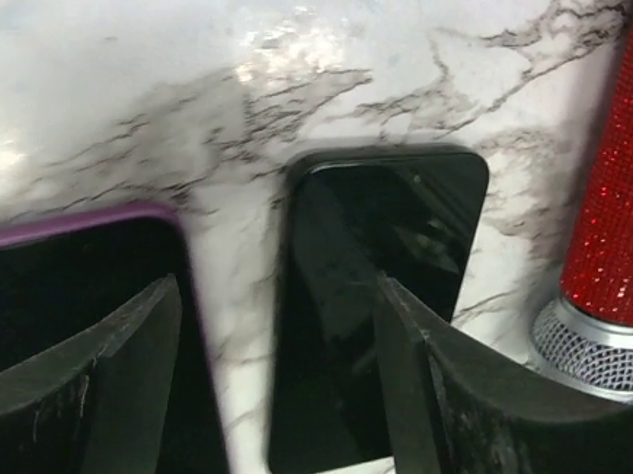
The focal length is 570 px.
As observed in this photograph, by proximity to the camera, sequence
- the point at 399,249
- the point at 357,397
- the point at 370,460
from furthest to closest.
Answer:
the point at 370,460 > the point at 357,397 > the point at 399,249

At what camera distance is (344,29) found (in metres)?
0.162

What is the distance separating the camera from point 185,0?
0.143 m

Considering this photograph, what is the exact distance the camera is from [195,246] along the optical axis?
18.0 cm

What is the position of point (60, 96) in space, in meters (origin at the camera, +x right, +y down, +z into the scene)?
(-0.066, -0.036, 0.144)

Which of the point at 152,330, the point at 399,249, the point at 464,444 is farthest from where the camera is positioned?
the point at 399,249

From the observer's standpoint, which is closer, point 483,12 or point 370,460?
point 483,12

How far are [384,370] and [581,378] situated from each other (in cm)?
12.5

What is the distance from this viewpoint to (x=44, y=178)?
0.153 m

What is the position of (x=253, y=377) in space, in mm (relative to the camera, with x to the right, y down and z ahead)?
(-24, 53, 217)

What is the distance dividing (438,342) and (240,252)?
10.1cm

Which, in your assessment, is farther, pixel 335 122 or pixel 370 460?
pixel 370 460

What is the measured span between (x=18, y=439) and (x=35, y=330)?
0.363 ft

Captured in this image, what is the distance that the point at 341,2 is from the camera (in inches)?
6.19

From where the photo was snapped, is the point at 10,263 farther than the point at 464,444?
Yes

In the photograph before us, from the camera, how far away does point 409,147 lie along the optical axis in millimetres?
189

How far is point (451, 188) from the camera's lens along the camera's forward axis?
0.192 m

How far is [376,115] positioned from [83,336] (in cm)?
11.3

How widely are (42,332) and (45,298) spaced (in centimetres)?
1.2

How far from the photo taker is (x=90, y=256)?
15.8 cm

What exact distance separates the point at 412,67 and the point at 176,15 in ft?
0.239

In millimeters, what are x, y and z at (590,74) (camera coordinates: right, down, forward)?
(96, -57, 200)

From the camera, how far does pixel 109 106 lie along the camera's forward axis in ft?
0.492
